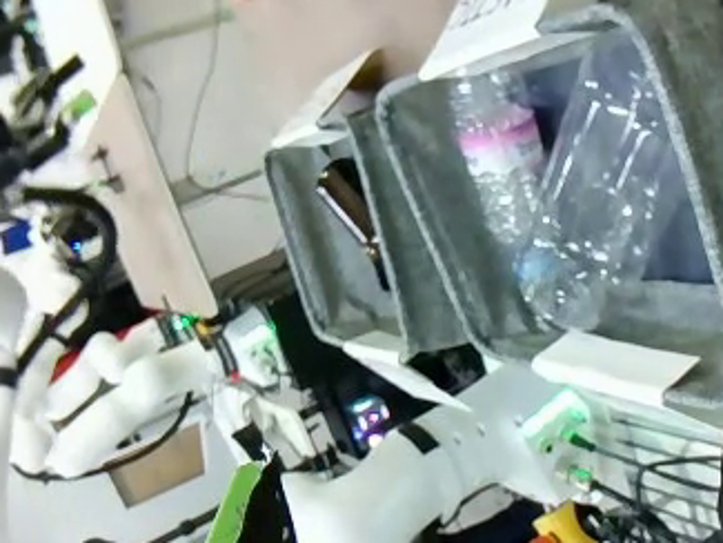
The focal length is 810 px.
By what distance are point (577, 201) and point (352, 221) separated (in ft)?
1.134

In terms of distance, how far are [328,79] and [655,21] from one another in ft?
1.845

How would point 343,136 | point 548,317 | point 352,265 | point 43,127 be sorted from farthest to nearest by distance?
point 352,265, point 43,127, point 343,136, point 548,317

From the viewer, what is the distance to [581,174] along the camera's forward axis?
50.8 cm

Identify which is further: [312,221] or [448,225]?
[312,221]

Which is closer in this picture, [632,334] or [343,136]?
[632,334]

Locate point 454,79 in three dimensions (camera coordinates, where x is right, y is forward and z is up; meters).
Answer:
(0.061, 0.536, 0.130)

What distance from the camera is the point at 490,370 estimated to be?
963 millimetres

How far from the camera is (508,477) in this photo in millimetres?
925

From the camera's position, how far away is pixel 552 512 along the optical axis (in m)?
1.026

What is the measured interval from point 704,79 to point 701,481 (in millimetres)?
566

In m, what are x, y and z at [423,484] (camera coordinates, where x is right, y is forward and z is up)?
(0.064, 0.856, -0.229)

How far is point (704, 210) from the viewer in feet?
1.157

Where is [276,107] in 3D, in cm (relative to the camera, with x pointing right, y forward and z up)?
(-11.1, 102.4, 20.8)

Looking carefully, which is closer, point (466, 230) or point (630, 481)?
point (466, 230)

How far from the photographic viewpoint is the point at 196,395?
2099 mm

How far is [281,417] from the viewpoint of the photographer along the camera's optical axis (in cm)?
200.7

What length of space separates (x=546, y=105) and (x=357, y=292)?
422 millimetres

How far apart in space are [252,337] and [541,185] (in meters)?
1.584

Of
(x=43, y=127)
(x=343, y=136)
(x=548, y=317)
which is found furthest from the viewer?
(x=43, y=127)

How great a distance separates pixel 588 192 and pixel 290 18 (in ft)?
1.626

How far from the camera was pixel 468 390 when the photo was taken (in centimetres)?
94.3

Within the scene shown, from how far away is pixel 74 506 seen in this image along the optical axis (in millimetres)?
4701
